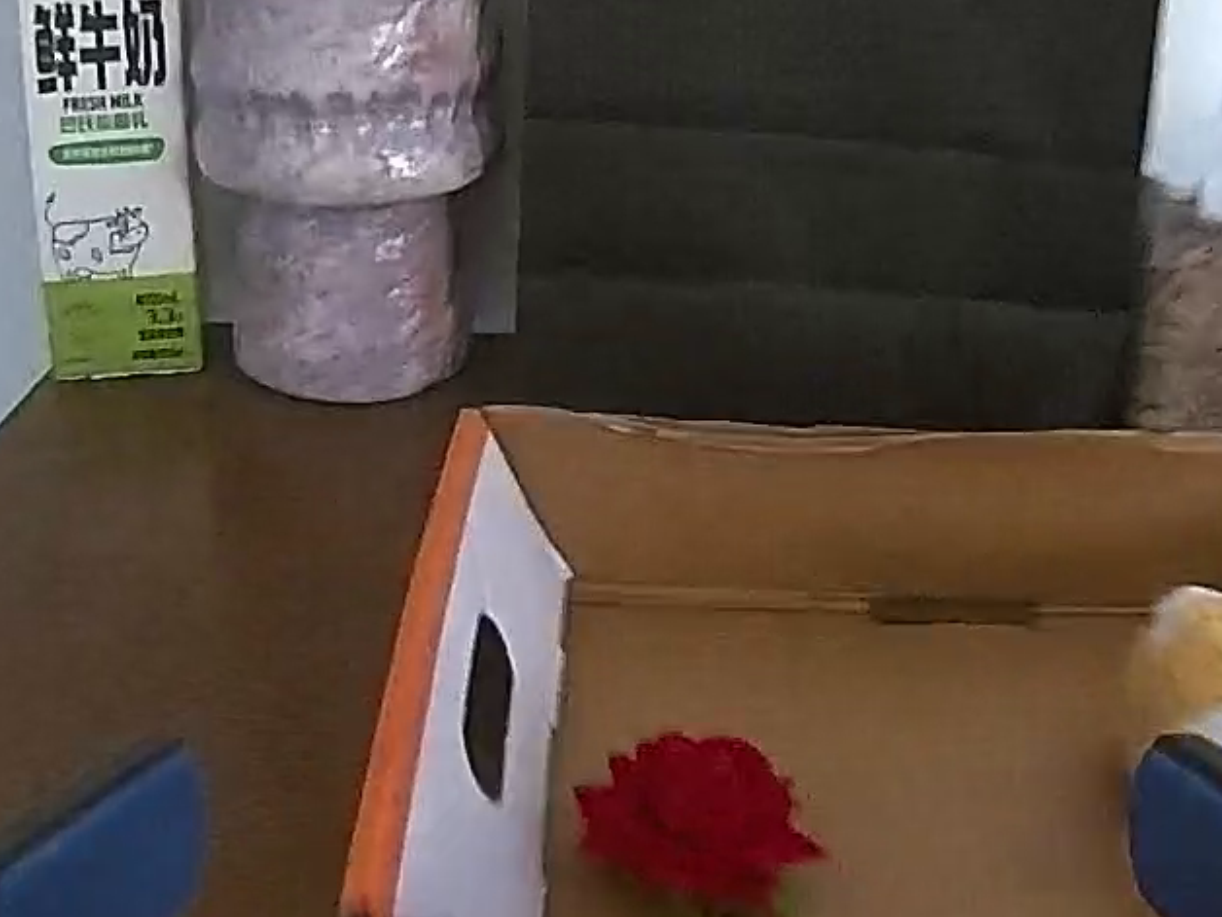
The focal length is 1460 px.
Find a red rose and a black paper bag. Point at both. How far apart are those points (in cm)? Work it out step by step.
Red rose: at (697, 808), depth ≈ 35.6 cm
Black paper bag: at (839, 22), depth ≈ 56.2 cm
Difference in the image plane ≈ 25.8 cm
Depth difference = 56.2 − 35.6 = 20.6 cm
Straight-line distance = √(difference in the image plane² + depth difference²) = √(25.8² + 20.6²) = 33.0 cm
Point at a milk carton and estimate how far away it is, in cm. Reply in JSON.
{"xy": [111, 148], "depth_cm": 59.5}
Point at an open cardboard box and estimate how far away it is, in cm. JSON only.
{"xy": [467, 740], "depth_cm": 35.0}
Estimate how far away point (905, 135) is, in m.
0.58
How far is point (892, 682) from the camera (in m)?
0.46
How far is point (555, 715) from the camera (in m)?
0.42
